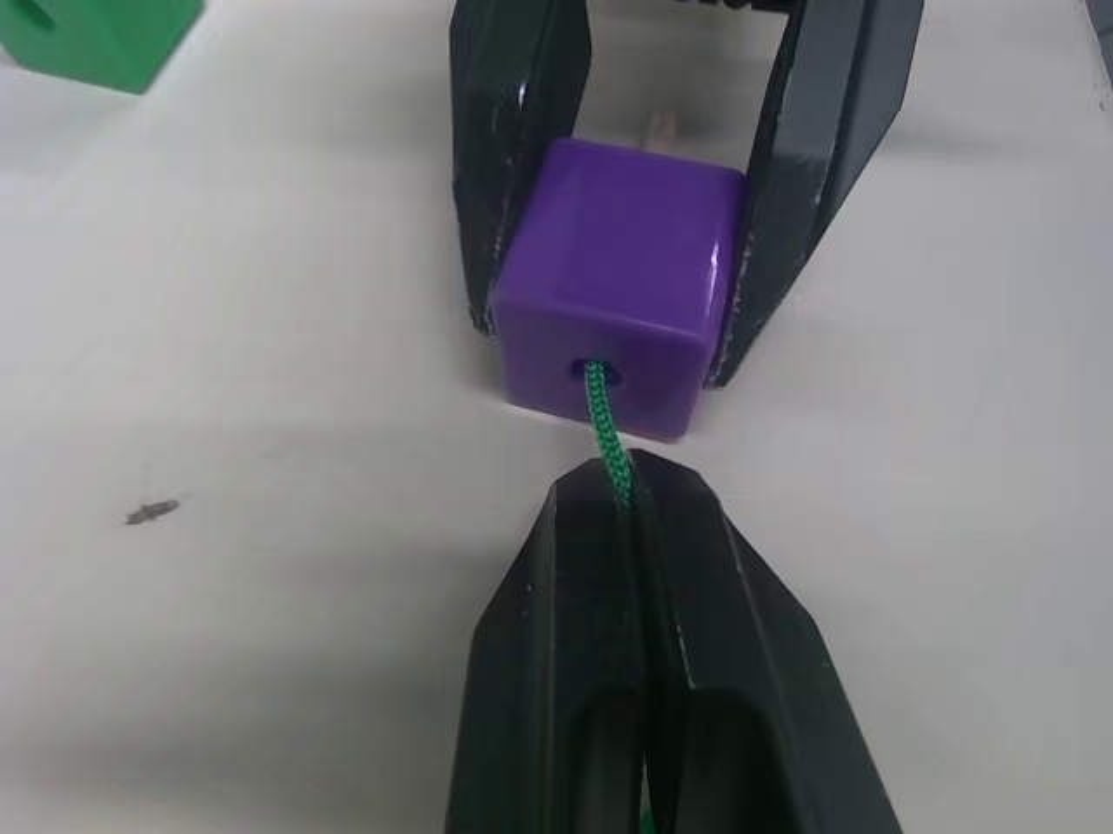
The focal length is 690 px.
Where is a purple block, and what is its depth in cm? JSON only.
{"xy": [616, 270], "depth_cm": 8.8}
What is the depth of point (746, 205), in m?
0.088
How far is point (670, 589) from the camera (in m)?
0.063
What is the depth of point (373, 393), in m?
0.113
